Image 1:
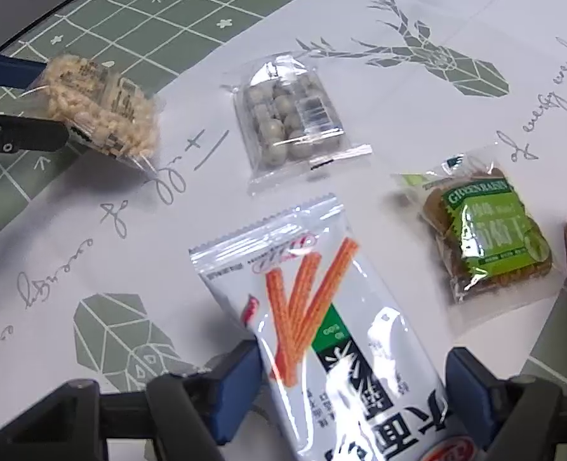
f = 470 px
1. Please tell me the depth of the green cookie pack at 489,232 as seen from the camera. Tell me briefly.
About 219 mm from the camera.
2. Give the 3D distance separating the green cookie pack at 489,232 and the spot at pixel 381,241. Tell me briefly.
It comes to 57 mm.
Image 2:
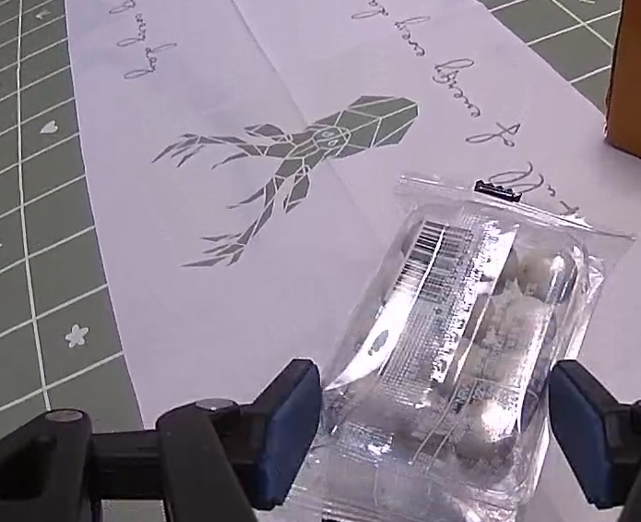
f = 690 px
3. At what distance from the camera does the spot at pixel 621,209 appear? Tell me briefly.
I'd estimate 327 mm.
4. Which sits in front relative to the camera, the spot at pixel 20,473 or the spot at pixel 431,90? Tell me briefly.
The spot at pixel 20,473, I think.
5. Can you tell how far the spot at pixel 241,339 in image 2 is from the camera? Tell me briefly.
About 329 mm from the camera.
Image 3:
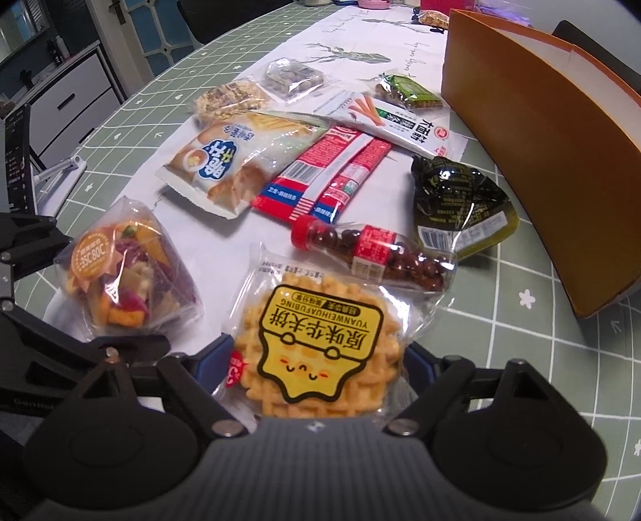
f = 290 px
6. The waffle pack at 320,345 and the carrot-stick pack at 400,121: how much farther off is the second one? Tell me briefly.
Something like 125 mm.
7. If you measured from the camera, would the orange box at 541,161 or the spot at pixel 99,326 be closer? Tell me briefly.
The spot at pixel 99,326 is in front.
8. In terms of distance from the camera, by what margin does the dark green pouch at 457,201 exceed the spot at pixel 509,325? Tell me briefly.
It's 26 mm farther away.
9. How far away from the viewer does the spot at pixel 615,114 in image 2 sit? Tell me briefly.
The depth is 336 mm.
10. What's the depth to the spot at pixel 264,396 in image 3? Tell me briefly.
116 mm.
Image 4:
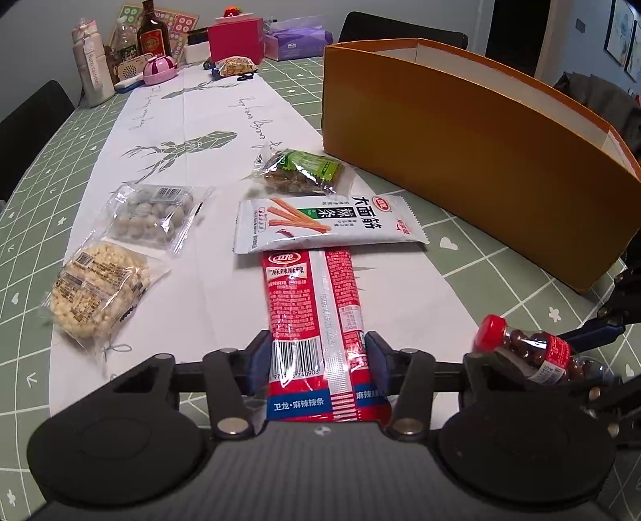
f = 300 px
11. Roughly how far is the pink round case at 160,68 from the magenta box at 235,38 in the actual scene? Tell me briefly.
Around 195 mm, point to point.
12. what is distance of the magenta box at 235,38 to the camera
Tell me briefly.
Looks like 513 mm.
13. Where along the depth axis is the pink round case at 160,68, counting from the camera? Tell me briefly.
Approximately 515 mm.
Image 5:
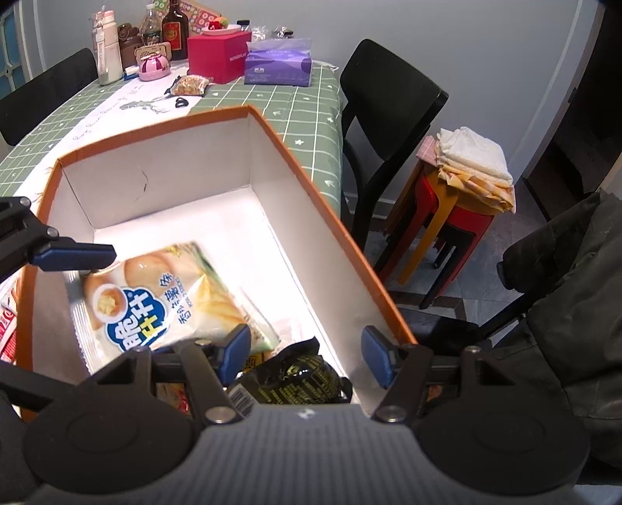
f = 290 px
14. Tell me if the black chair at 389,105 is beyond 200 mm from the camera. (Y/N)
Y
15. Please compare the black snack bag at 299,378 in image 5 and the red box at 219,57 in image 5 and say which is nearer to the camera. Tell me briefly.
The black snack bag.
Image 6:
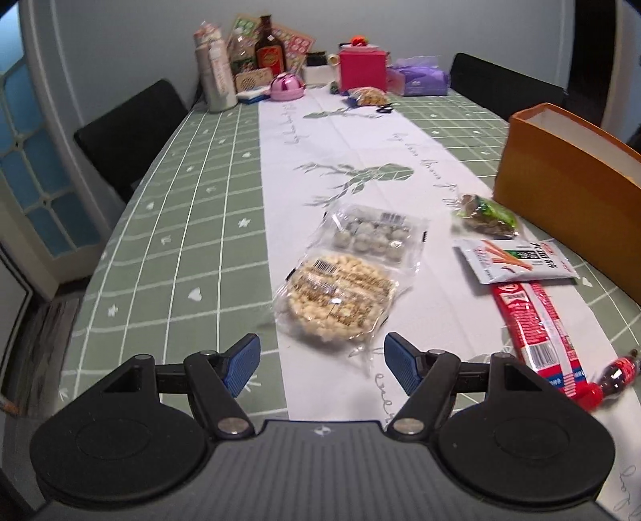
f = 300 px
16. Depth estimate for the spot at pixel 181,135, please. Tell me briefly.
It's 586 mm away.
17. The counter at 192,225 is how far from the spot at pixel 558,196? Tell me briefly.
430 mm or so.
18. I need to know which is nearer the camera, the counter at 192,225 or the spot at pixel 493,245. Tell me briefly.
The spot at pixel 493,245 is closest.
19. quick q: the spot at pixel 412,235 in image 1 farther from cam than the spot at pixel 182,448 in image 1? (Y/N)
Y
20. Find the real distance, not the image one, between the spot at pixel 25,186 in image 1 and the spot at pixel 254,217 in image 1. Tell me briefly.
Roughly 171 mm in a straight line.
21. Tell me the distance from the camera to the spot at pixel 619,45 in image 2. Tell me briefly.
302 mm, roughly.
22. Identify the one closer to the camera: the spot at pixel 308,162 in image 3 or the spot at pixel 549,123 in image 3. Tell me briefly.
The spot at pixel 549,123 in image 3, I think.
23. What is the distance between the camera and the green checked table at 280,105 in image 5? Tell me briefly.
The depth is 511 mm.
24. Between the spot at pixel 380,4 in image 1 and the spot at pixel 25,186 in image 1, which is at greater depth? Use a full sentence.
The farther one is the spot at pixel 380,4 in image 1.
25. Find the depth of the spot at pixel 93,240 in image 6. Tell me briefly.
Around 1220 mm.
